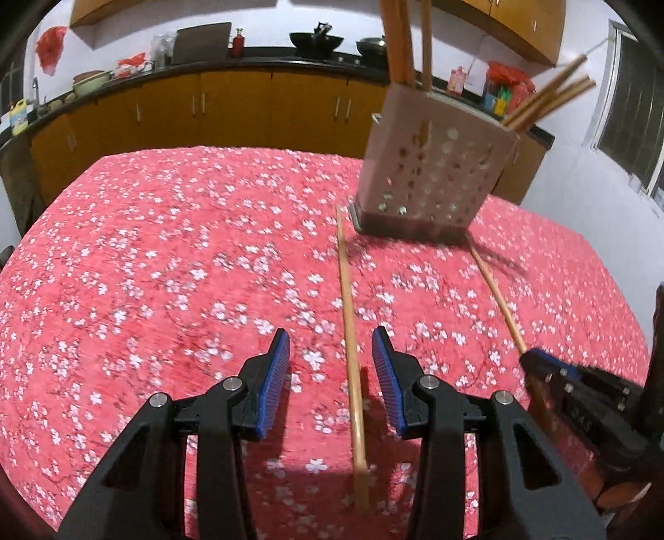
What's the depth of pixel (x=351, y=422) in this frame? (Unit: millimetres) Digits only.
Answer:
126
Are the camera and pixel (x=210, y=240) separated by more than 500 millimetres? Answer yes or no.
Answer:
no
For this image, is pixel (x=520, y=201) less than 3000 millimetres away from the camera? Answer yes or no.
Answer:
yes
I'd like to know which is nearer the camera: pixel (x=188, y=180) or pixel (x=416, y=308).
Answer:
pixel (x=416, y=308)
